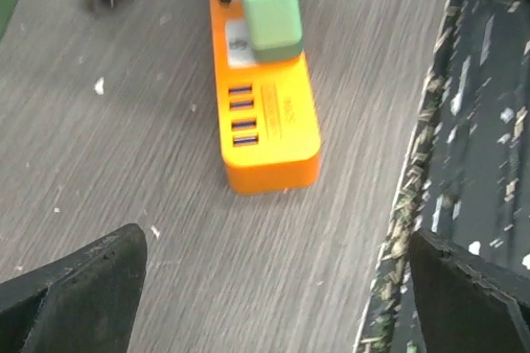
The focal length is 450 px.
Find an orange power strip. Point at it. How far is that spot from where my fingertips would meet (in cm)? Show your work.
Where the fingertips would meet: pixel (276, 239), depth ~ 14.9 cm
Orange power strip: pixel (270, 135), depth ~ 22.3 cm
Forward = object depth - fingertip depth = 22.3 - 14.9 = 7.4 cm
Right of the fingertips ~ -0.4 cm
Down from the fingertips ~ -4.2 cm
Distance = sqrt(forward**2 + right**2 + down**2) = sqrt(7.4**2 + (-0.4)**2 + (-4.2)**2) = 8.5 cm
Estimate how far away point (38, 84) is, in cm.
28.2
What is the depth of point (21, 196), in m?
0.248
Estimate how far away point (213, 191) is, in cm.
24.5
